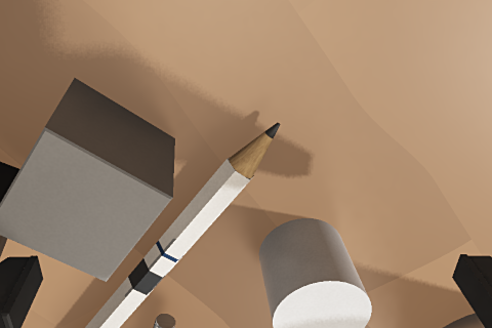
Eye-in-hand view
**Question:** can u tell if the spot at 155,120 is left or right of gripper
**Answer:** Confirmed: left.

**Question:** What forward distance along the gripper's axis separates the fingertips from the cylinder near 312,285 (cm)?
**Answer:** Estimated 0.5 cm.

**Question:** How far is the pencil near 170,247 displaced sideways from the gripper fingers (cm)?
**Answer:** That's 2.3 cm to the left.

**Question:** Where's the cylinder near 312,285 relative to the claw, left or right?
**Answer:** right

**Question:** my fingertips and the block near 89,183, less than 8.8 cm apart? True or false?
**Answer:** true

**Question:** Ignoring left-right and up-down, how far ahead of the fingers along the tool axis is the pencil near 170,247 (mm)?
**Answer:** Looks like 24 mm.

